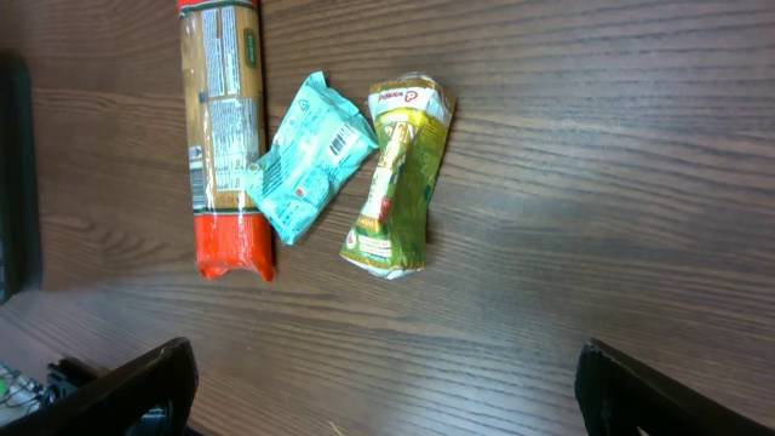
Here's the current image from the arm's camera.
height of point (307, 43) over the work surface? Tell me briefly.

Its height is 0.000 m.

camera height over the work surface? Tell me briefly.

It's 0.292 m up.

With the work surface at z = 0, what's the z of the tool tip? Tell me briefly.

The tips are 0.209 m up.

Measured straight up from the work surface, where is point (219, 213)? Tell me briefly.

It's 0.031 m up.

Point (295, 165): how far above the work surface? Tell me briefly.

It's 0.025 m up.

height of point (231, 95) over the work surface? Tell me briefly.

It's 0.030 m up.

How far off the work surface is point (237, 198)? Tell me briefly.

Its height is 0.029 m.

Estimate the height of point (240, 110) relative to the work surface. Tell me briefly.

Its height is 0.027 m.

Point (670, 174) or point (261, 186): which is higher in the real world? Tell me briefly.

Point (261, 186) is higher.

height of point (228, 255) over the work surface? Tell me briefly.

Its height is 0.031 m.

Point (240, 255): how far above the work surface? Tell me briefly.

Its height is 0.030 m.

